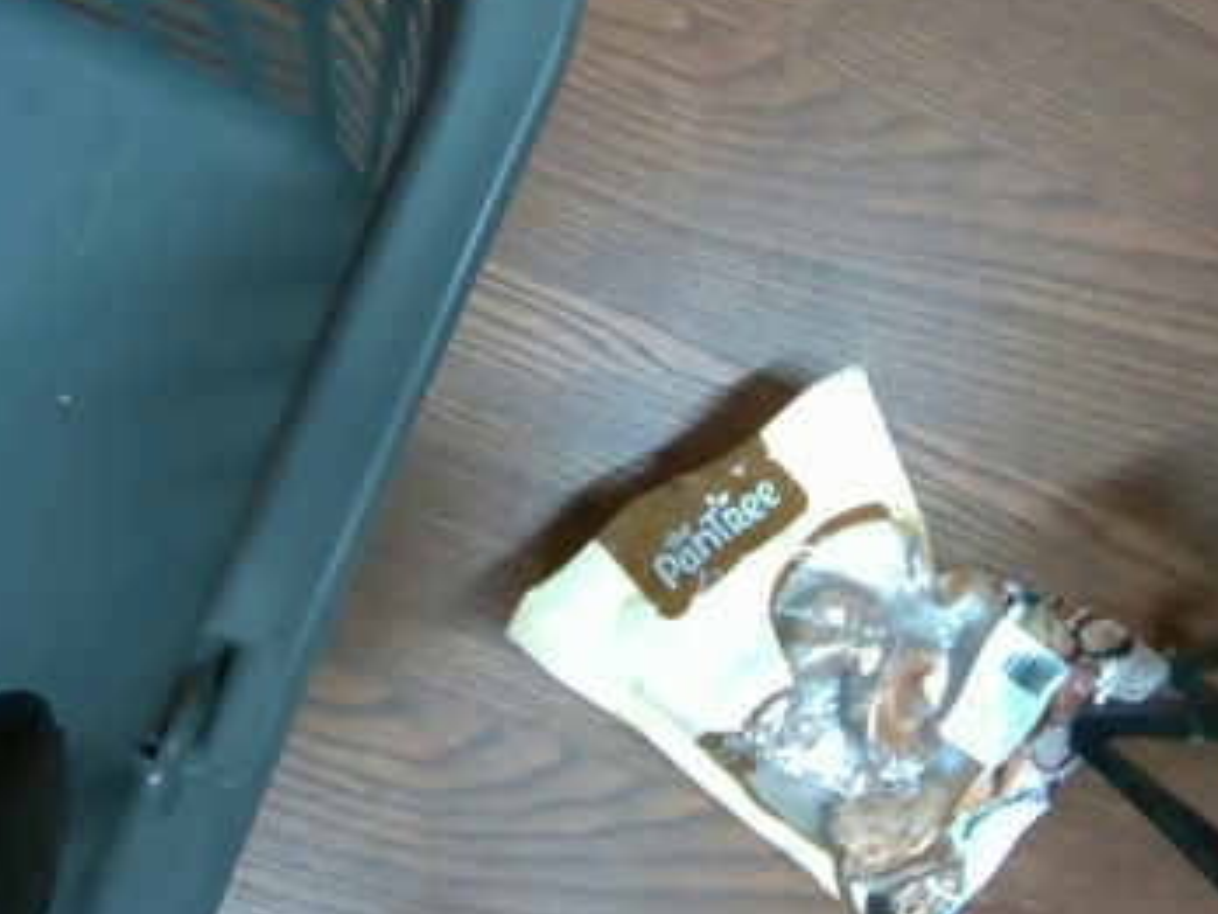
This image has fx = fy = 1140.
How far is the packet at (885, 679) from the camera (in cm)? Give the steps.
Actual size ≈ 19.6 cm
Endpoints: (668, 488), (1038, 815)
Size in pixels = √((1038 - 668)² + (815 - 488)²) = 494 px
Distance = focal length × actual size / size in pixels = 1140 × 19.6 / 494 = 45.2 cm
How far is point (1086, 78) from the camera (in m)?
0.479
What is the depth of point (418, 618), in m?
0.421
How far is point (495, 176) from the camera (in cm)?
15.7
